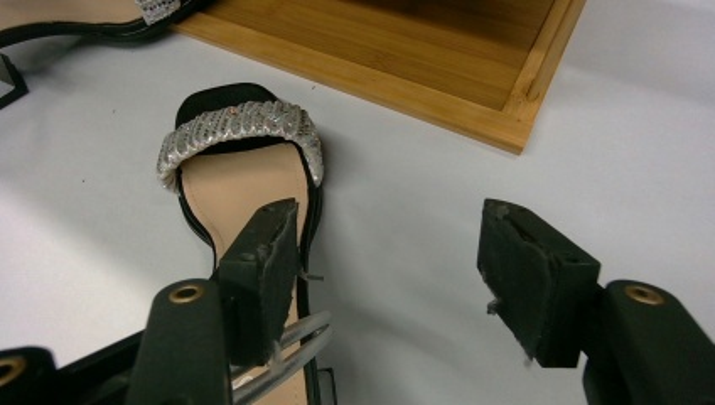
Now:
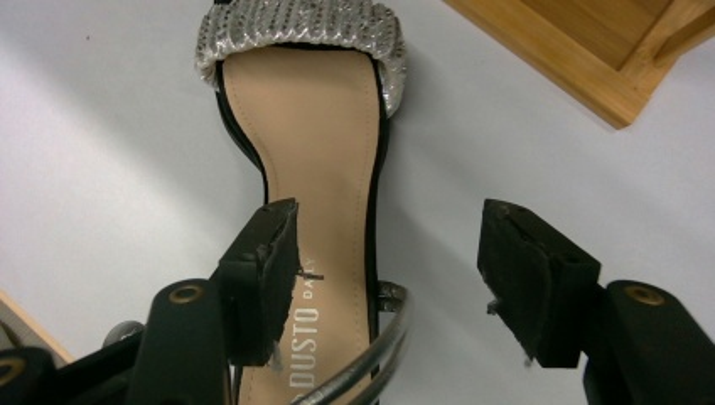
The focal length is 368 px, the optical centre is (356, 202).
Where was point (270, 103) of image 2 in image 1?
[219, 195]
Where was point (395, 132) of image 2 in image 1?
[326, 197]
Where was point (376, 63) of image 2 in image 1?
[298, 146]
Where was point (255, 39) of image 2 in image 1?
[194, 146]
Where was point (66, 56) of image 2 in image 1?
[66, 198]
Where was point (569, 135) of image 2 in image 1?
[477, 168]
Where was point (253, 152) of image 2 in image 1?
[207, 235]
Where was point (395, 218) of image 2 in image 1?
[339, 270]
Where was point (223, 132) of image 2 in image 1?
[186, 228]
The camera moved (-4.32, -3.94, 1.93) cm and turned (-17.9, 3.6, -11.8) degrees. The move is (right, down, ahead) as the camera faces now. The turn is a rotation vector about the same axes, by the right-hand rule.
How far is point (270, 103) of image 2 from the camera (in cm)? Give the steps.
Match in image 1: (219, 195)
Lens distortion: small
Without the rotation = (219, 195) rotated by (17.9, -3.6, 11.8) degrees = (198, 40)
Parallax in x = 198 - 270 = -72 px
Pixels from centre = 198 - 356 = -158 px
Depth = (focal length × move right - pixels from centre × move ahead) / parallax = (368 × (-4.32) - (-158) × 1.93) / (-72) = (-1589.76 - (-304.94)) / (-72) = -1284.82 / (-72) = 17.8 cm
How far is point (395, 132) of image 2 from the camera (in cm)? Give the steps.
Match in image 1: (326, 197)
Lens distortion: small
Without the rotation = (326, 197) rotated by (17.9, -3.6, 11.8) degrees = (314, 69)
Parallax in x = 314 - 395 = -81 px
Pixels from centre = 314 - 356 = -42 px
Depth = (focal length × move right - pixels from centre × move ahead) / parallax = (368 × (-4.32) - (-42) × 1.93) / (-81) = (-1589.76 - (-81.06)) / (-81) = -1508.7 / (-81) = 18.6 cm
